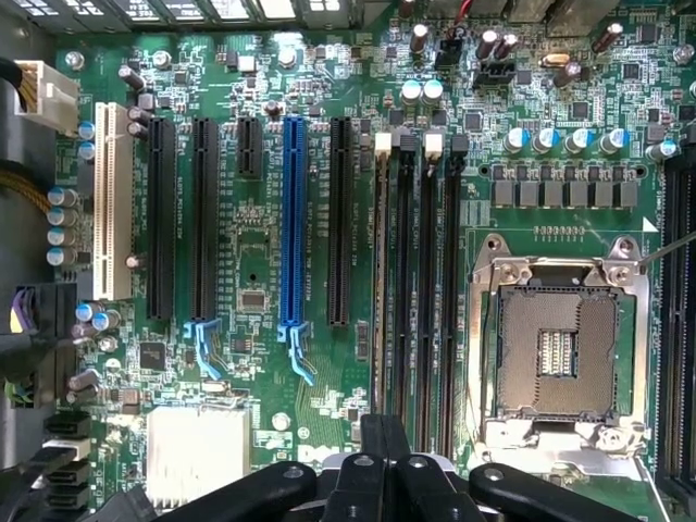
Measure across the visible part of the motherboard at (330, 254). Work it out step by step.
Real size ≈ 27.4 cm
Endpoints: (49, 250), (676, 261)
Size in the image = sqrt((676 - 49)^2 + (261 - 250)^2) = 627 px
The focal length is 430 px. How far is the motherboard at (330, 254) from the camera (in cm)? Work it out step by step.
Depth = focal length * real size / size in the image = 430 * 27.4 / 627 = 18.8 cm
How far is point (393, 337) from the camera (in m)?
0.190
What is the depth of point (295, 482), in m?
0.089
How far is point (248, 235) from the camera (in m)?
0.196
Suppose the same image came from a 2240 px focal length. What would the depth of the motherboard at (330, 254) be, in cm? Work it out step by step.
Depth = focal length * real size / size in the image = 2240 * 27.4 / 627 = 97.9 cm
